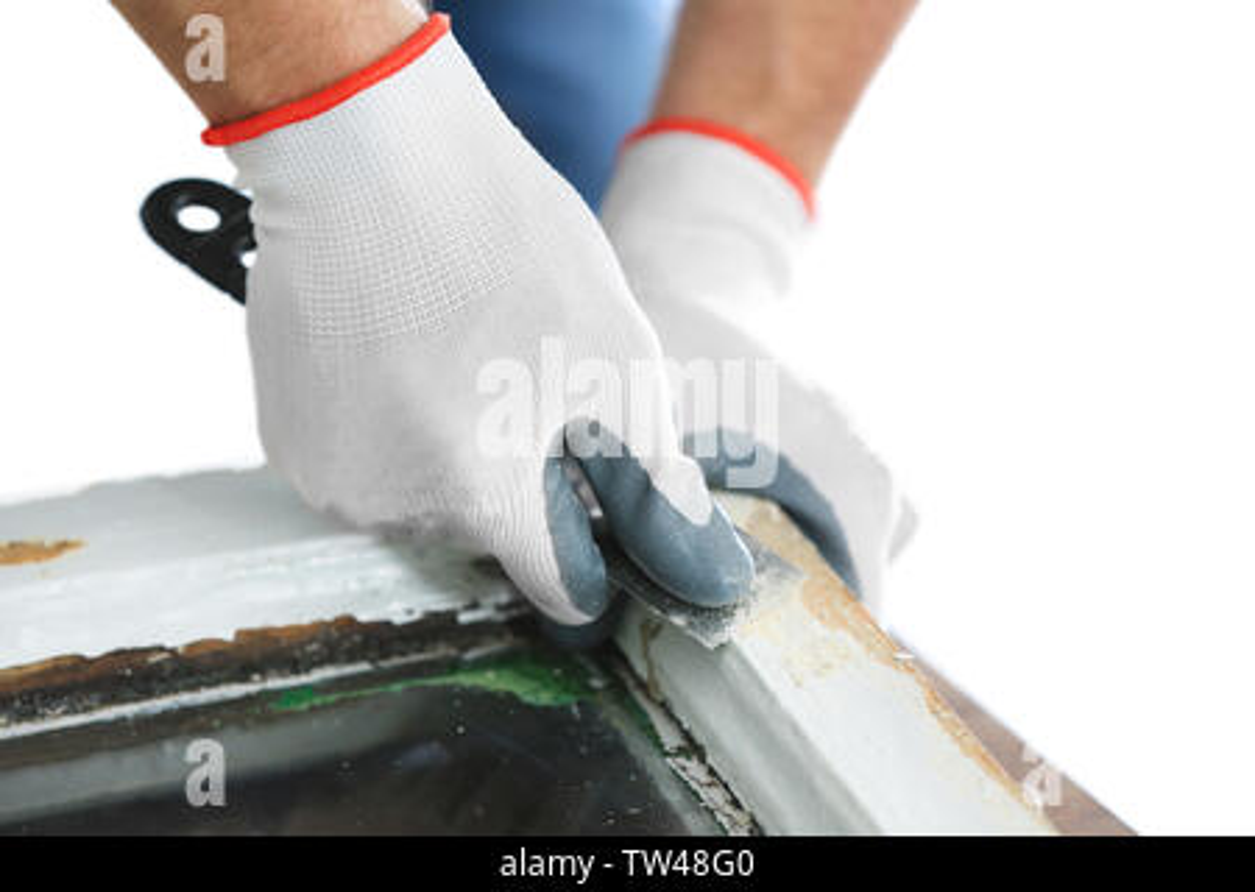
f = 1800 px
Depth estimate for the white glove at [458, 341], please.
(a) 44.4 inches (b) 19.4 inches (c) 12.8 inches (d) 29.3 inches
b
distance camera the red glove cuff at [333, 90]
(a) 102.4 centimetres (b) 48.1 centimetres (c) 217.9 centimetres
b
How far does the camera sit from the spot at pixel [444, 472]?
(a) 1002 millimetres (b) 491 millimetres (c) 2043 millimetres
b
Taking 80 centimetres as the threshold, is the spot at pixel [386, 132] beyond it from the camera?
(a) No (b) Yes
a
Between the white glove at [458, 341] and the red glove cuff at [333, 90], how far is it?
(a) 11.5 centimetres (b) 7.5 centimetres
b
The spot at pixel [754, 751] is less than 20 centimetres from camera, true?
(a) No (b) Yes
a
